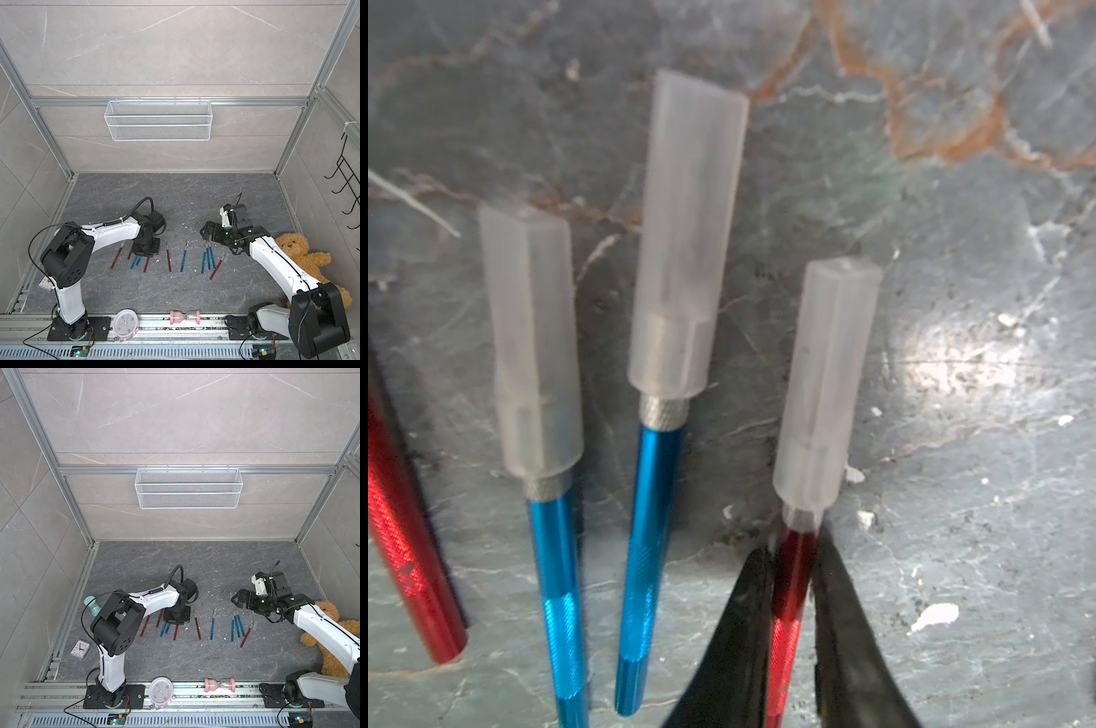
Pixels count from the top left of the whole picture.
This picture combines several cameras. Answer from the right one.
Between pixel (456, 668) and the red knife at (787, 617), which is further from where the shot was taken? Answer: pixel (456, 668)
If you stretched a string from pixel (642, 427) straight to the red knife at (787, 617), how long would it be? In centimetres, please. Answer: 5.5 cm
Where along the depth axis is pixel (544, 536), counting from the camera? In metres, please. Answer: 0.086 m
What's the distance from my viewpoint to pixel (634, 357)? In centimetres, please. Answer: 6.5 cm
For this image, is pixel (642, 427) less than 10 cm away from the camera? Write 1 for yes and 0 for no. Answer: 1
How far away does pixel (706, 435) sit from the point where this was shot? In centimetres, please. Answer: 8.1 cm
